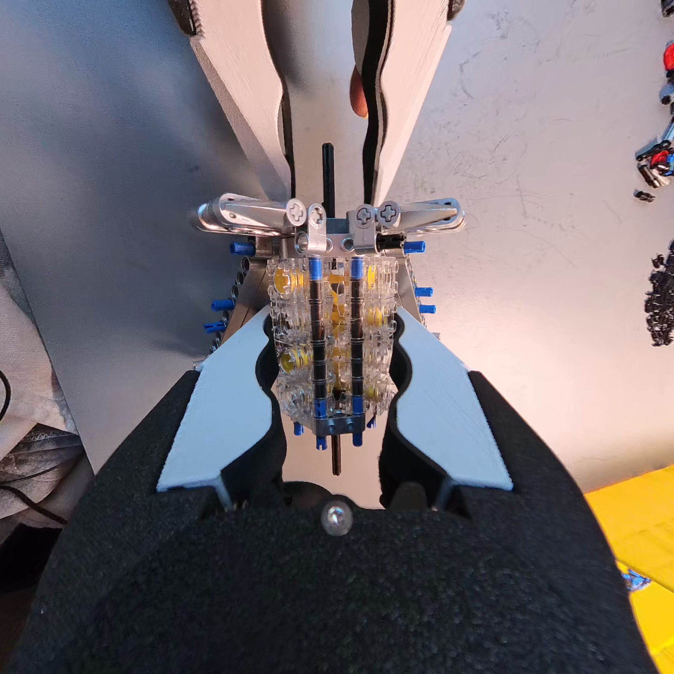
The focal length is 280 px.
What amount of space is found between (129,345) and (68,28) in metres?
0.145

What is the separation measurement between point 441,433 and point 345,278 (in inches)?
2.55

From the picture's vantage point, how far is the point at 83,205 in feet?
0.458

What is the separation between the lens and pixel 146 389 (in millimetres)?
166

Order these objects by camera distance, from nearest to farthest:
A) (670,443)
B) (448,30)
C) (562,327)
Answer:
(448,30)
(562,327)
(670,443)

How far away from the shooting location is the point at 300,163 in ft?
0.528

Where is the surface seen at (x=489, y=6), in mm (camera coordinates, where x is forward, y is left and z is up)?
(168, -91, 196)

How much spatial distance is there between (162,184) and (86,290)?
0.223ft

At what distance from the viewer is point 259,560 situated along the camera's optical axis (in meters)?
0.046

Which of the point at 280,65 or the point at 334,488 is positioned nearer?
the point at 280,65

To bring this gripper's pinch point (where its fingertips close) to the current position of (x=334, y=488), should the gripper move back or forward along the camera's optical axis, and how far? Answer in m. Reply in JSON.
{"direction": "forward", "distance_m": 0.065}

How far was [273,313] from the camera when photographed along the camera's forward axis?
113 millimetres

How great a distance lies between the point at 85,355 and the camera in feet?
0.506

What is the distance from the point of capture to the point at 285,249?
11.4 cm

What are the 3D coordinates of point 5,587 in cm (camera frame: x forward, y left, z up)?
(21.0, 24.6, -18.6)

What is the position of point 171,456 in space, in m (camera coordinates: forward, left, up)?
(0.066, 0.039, -0.028)

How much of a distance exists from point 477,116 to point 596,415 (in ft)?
0.965

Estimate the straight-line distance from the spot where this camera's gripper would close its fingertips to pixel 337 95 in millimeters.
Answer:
121

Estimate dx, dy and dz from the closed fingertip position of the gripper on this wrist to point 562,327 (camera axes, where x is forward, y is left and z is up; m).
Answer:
(0.090, -0.193, -0.006)

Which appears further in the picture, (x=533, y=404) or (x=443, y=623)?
(x=533, y=404)

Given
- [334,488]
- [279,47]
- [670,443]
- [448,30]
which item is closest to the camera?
[448,30]

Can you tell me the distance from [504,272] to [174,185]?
0.225 m

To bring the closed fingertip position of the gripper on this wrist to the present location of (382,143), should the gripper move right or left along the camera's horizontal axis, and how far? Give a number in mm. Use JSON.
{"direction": "right", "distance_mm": 17}

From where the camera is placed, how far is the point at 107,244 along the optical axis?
5.74 inches

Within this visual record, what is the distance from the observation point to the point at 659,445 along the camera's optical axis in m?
0.323

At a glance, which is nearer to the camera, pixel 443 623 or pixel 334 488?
pixel 443 623

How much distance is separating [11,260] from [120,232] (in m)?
0.052
